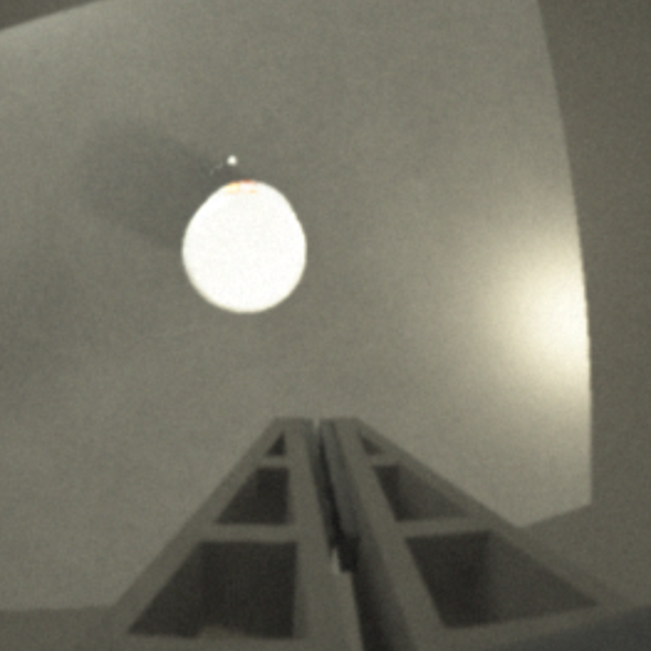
### Quick check: how far is the spot at pixel (x=558, y=375) from the can @ (x=243, y=248)?
A. 0.167 meters
B. 0.325 meters
C. 0.629 meters
B

### If I'm looking through this camera, how far away is the can @ (x=243, y=248)?
A. 0.560 meters
B. 0.855 meters
C. 0.367 meters
D. 1.306 meters
C

### Find the distance between the spot at pixel (x=313, y=219) and the spot at pixel (x=290, y=382).
A. 0.136 meters
B. 0.278 meters
C. 0.569 meters
D. 0.066 meters
A

